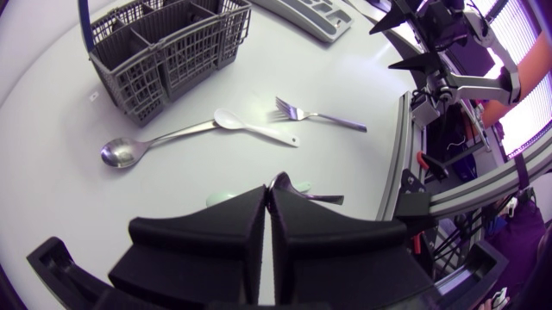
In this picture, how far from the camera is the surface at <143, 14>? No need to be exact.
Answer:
around 22cm
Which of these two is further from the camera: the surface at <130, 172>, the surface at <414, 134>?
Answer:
the surface at <414, 134>
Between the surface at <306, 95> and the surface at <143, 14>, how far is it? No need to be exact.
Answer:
around 32cm
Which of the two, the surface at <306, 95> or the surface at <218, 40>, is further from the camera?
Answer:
the surface at <306, 95>
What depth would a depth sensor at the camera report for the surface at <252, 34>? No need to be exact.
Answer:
around 39cm
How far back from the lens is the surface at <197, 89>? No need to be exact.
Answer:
around 29cm
